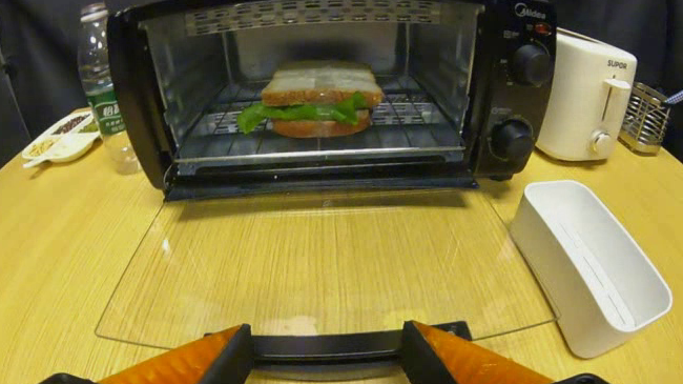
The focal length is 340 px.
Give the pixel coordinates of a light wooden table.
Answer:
[14, 276]

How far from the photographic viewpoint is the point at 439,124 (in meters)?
0.285

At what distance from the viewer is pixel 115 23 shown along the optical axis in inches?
6.30

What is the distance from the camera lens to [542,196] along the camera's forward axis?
22.3 cm

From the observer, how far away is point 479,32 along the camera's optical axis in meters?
0.195

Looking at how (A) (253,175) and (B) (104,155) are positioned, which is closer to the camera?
(A) (253,175)

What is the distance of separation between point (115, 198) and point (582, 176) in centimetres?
49.4

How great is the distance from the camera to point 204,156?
0.854 feet

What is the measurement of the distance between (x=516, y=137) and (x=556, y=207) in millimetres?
74

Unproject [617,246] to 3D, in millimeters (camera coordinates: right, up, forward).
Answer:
(195, -44, 174)

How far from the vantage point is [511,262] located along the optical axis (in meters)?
0.213

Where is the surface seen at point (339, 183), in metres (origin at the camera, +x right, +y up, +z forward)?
(-0.001, 0.007, 0.264)

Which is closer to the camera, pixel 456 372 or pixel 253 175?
pixel 456 372

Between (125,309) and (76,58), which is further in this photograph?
(76,58)

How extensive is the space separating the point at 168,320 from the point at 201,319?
23mm

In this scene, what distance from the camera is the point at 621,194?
270 mm

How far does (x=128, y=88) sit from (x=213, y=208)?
0.133 meters

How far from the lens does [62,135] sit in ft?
1.223
